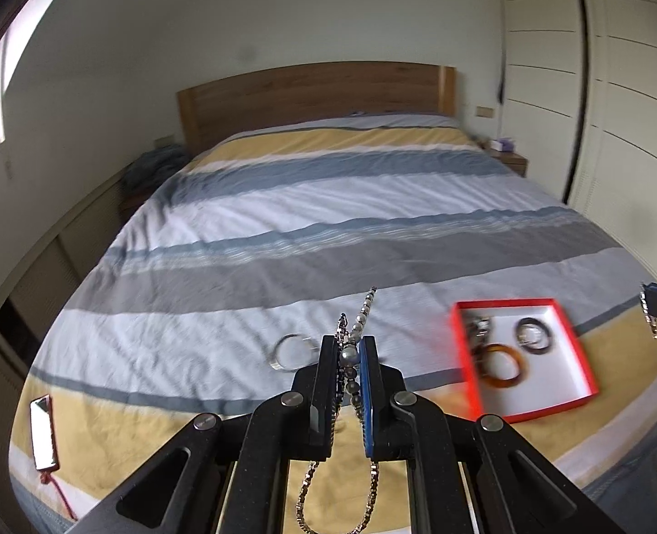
Q: Say how far pixel (445, 296) is from pixel (182, 85). Give it in mm.
A: 1928
Q: Need depth of pixel (156, 414) from the camera. Give it in mm.
A: 307
Q: Determine whether pixel (183, 151) or pixel (445, 296) is closer to the camera.
A: pixel (445, 296)
